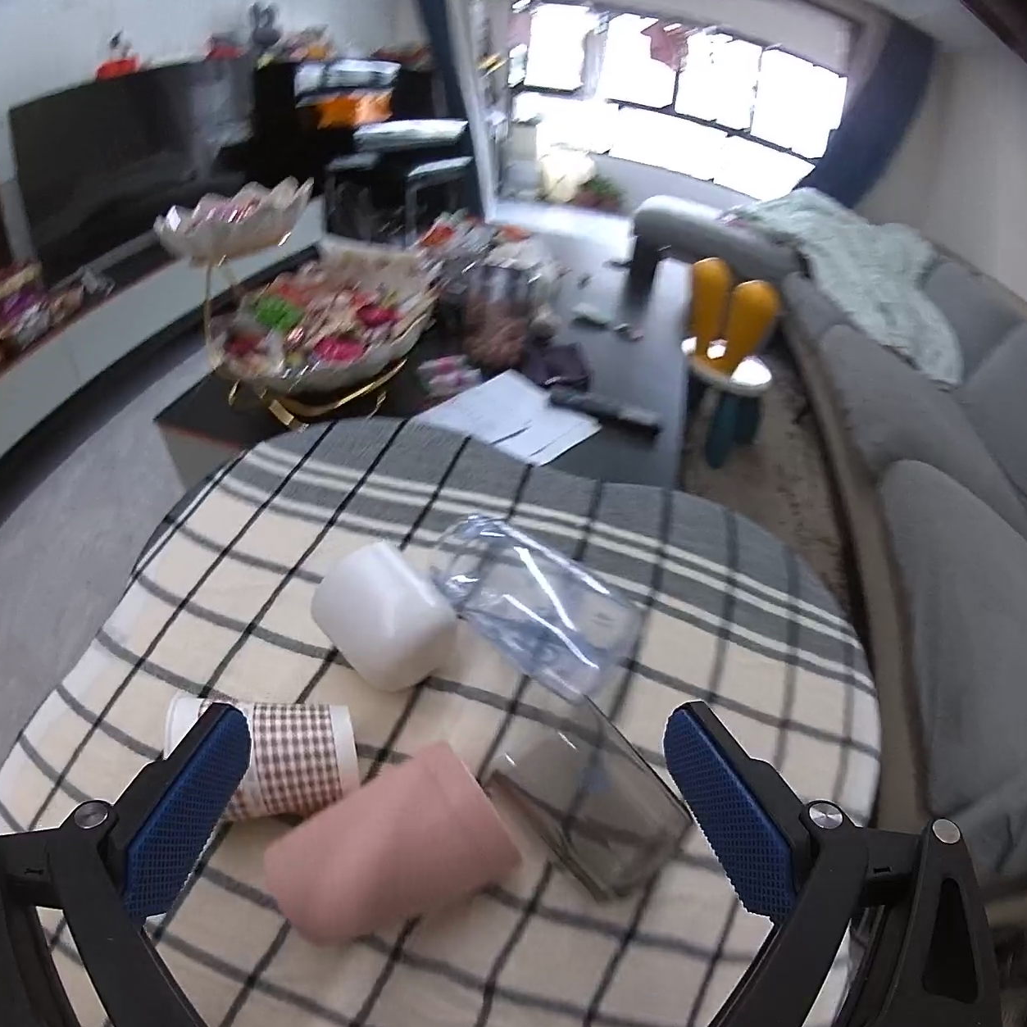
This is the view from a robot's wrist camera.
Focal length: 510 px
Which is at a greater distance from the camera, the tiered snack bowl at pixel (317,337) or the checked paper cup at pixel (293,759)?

The tiered snack bowl.

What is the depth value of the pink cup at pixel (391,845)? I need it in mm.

187 millimetres.

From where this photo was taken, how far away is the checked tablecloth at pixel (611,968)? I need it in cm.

19.5 centimetres.

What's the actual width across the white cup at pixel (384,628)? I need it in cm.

8.2 centimetres.

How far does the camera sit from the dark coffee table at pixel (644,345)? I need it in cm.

79.2 centimetres.

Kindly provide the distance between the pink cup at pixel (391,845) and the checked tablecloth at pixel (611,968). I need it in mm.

147 millimetres.

